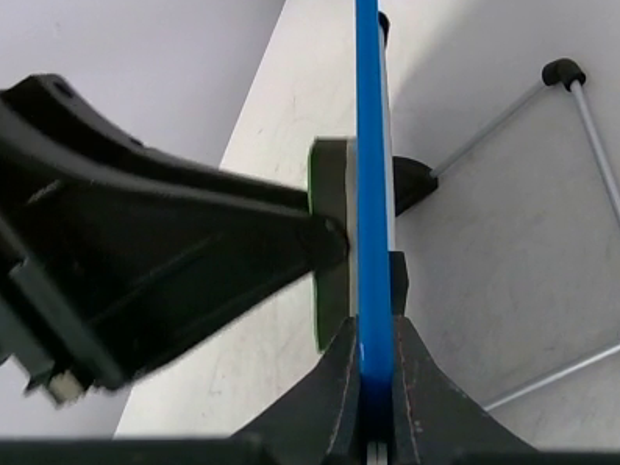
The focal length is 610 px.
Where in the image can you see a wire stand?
(612, 192)

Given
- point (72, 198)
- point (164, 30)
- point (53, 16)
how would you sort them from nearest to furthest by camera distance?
1. point (72, 198)
2. point (53, 16)
3. point (164, 30)

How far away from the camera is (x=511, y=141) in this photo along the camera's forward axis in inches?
12.49

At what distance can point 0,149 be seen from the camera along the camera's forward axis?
0.18 meters

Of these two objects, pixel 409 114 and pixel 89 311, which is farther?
pixel 409 114

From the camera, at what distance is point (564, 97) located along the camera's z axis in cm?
29.3

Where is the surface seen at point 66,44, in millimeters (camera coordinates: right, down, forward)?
(-274, -214, 739)

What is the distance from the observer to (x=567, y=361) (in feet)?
0.78

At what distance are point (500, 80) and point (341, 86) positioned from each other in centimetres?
21.6

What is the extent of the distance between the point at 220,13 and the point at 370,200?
739 mm

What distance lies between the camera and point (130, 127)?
77.8 centimetres

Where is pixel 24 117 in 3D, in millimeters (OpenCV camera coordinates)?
(-89, -36, 204)

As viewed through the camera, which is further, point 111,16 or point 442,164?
point 111,16

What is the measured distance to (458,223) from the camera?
1.093 feet

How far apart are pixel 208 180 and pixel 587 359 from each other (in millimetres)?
160

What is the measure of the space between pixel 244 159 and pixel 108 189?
0.52 meters

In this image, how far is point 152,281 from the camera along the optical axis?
0.20 m

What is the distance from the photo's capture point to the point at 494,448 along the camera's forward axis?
7.2 centimetres
